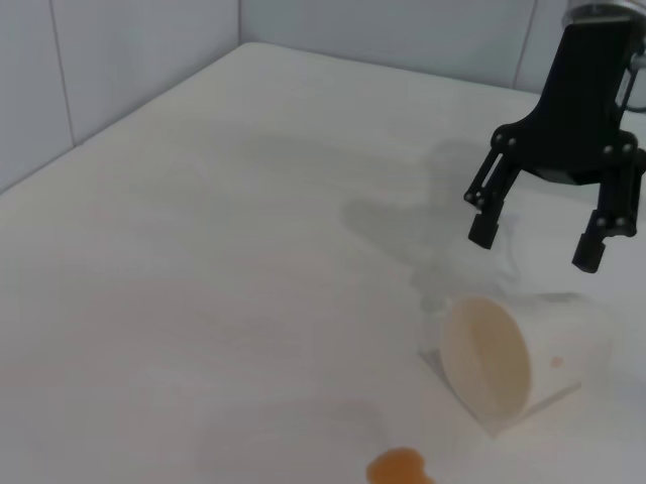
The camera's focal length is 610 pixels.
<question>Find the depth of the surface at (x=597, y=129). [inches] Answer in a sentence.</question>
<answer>From the lens, the surface at (x=597, y=129) is about 14.0 inches away.</answer>
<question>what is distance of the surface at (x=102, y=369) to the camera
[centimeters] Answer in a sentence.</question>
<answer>Measured from the camera, the surface at (x=102, y=369) is 36.9 centimeters away.</answer>
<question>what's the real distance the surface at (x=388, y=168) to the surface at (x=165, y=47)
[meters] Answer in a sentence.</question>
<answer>The actual distance between the surface at (x=388, y=168) and the surface at (x=165, y=47) is close to 0.299 meters.</answer>
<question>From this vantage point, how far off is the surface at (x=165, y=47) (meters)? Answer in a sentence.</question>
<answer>Looking through the camera, the surface at (x=165, y=47) is about 0.706 meters away.</answer>
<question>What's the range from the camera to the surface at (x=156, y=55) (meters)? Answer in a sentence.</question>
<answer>Looking through the camera, the surface at (x=156, y=55) is about 0.695 meters away.</answer>
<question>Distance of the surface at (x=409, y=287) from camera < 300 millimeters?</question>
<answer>Nope.</answer>
